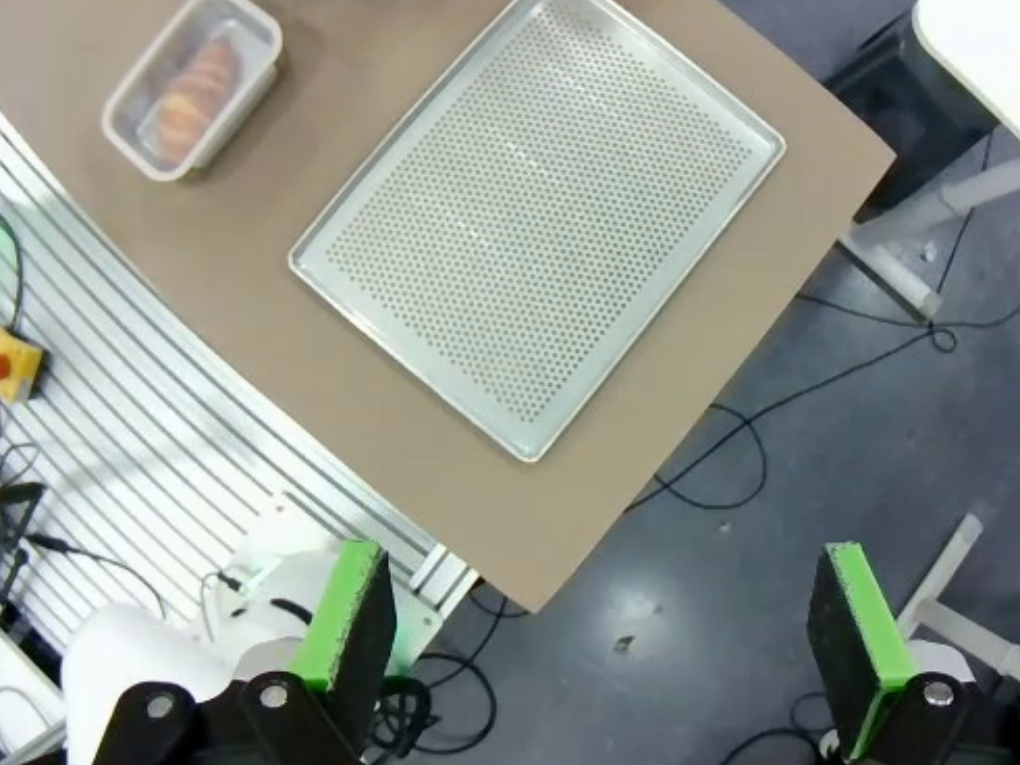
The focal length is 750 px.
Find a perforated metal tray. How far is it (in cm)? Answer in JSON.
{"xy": [539, 202], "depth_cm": 70.5}
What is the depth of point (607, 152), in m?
0.714
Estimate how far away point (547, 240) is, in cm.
70.4
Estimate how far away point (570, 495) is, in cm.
69.8
